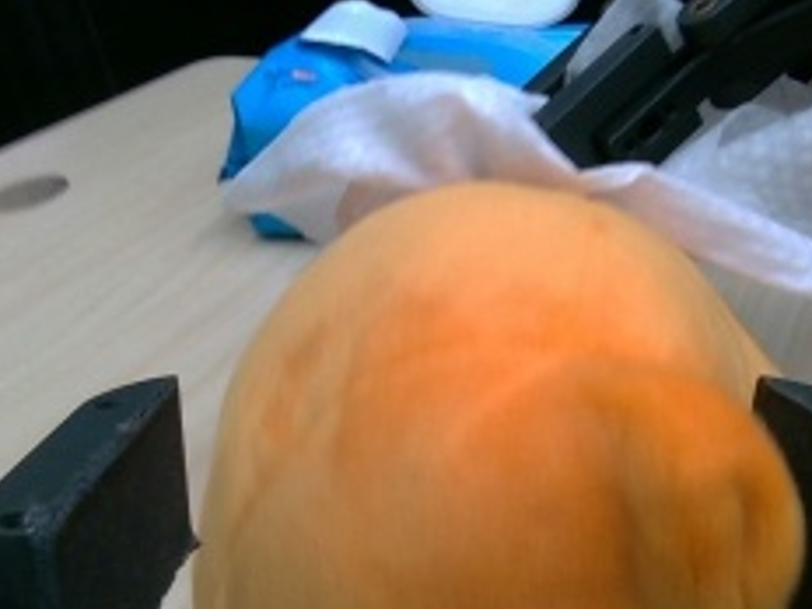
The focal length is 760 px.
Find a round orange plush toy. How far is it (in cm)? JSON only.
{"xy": [502, 554], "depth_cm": 7.3}
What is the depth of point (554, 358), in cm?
8.2
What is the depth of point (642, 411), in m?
0.076
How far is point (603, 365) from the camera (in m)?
0.081
